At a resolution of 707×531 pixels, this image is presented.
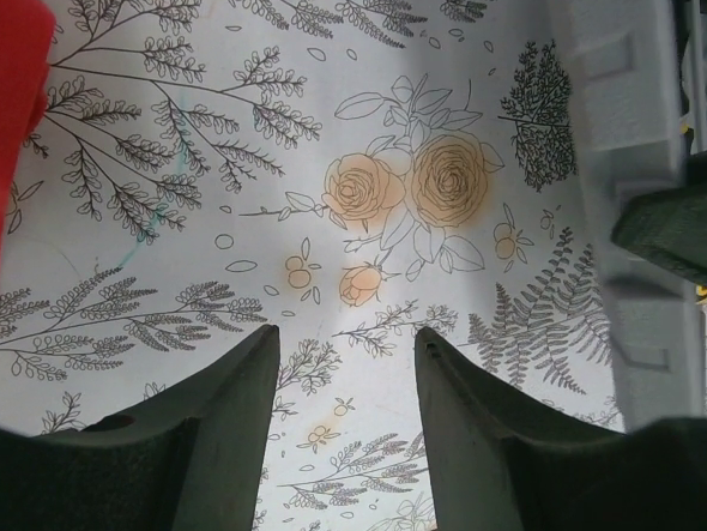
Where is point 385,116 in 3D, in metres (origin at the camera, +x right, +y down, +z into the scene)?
(0.012, -0.057, 0.180)

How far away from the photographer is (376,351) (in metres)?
0.20

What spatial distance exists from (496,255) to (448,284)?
27 mm

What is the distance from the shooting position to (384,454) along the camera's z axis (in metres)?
0.22

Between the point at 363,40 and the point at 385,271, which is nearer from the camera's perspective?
the point at 363,40

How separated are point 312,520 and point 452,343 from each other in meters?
0.10

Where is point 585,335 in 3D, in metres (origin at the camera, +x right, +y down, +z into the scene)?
(0.124, 0.037, 0.246)

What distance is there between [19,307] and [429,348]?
0.13m

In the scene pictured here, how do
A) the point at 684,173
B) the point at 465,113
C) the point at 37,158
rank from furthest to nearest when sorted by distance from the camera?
the point at 465,113 > the point at 37,158 > the point at 684,173

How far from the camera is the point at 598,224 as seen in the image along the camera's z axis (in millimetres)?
133

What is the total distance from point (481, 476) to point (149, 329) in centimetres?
13.2

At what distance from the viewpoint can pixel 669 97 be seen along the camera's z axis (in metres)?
0.11

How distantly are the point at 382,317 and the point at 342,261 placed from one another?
0.104ft

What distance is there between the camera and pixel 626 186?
123 millimetres

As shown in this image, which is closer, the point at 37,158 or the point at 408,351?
the point at 37,158

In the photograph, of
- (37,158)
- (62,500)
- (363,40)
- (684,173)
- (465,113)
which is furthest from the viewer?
(465,113)

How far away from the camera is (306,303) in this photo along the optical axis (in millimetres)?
186

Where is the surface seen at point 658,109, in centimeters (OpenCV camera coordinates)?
(7.2, -3.7, 11.0)

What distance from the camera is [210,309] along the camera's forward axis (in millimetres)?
173

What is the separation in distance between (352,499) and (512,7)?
226mm

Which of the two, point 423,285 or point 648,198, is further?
point 423,285

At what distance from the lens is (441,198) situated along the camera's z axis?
196mm

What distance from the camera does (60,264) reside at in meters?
0.15
